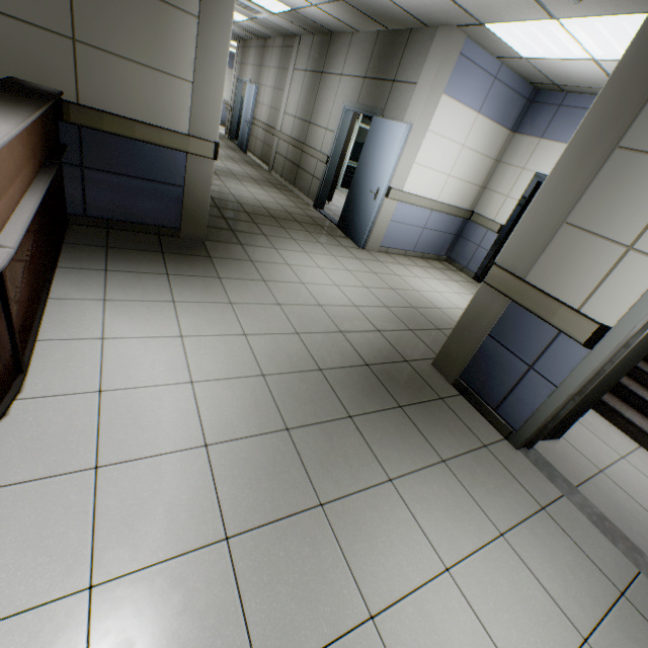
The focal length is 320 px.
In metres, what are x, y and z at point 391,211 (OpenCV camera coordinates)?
(1.20, -2.01, 5.77)

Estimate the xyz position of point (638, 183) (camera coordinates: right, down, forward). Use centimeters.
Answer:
(193, -86, 199)

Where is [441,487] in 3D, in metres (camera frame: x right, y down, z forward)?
(0.75, 1.04, 2.07)

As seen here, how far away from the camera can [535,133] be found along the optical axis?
569 cm

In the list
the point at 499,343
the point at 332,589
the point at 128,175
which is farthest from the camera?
the point at 128,175

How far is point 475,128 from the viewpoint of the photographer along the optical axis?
5.56 meters

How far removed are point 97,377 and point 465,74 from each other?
6158 mm

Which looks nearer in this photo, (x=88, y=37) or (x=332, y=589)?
(x=332, y=589)

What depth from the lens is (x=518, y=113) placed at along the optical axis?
19.0ft

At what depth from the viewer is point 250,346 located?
8.69 ft

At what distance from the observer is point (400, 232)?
244 inches

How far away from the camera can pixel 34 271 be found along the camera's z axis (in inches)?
83.8

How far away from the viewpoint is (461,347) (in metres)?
3.00

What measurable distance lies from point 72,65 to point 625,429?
20.5 ft

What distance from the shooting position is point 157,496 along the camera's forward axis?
4.99ft

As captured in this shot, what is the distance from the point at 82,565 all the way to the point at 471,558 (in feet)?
5.97

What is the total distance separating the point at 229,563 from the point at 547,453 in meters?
2.61

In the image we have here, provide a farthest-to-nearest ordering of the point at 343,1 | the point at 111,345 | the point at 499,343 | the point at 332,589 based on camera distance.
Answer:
the point at 343,1
the point at 499,343
the point at 111,345
the point at 332,589

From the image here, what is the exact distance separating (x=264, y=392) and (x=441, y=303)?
3.54m

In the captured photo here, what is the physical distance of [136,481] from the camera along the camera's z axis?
154cm

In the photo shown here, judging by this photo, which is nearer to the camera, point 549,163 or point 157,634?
point 157,634

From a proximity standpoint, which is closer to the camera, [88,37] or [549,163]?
[88,37]

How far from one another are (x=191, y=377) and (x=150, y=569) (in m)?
1.11
